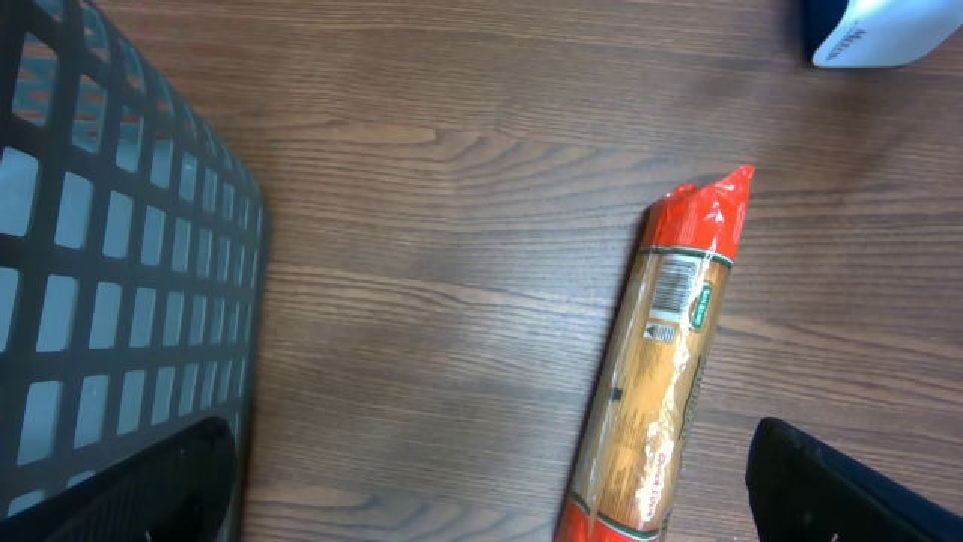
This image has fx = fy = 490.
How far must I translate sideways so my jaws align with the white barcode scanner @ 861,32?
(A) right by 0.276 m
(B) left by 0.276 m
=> A
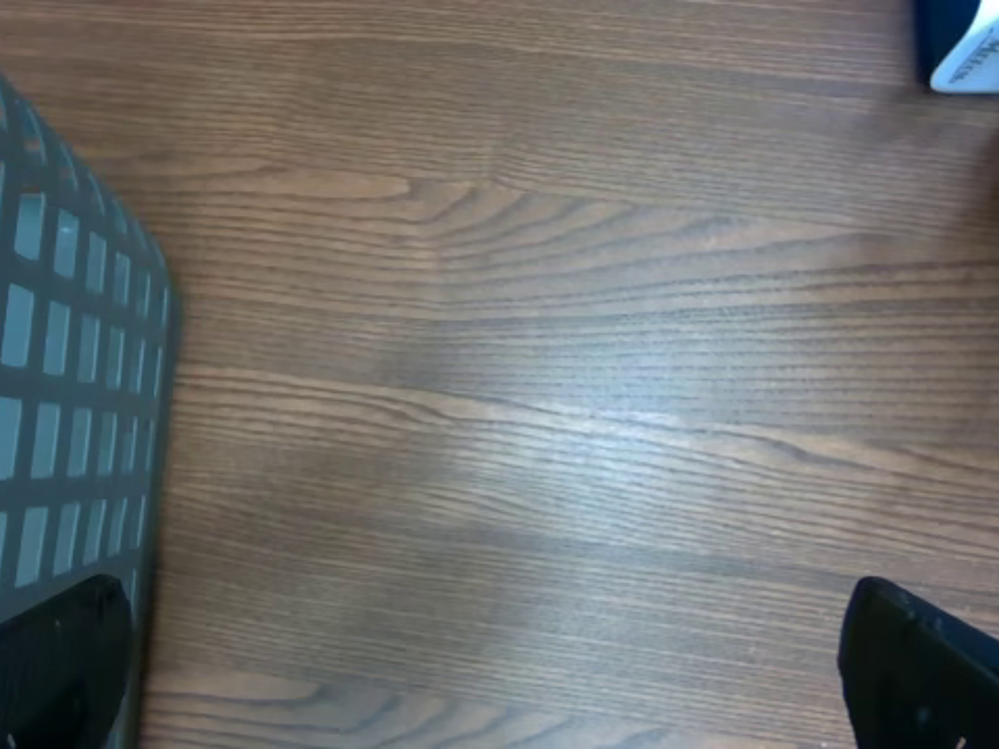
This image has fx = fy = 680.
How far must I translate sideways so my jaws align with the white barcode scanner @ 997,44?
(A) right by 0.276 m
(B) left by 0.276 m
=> A
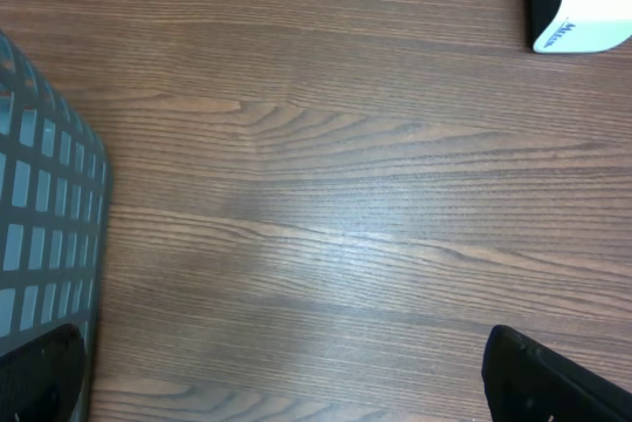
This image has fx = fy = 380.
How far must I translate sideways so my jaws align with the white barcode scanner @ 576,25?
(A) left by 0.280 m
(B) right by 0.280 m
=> B
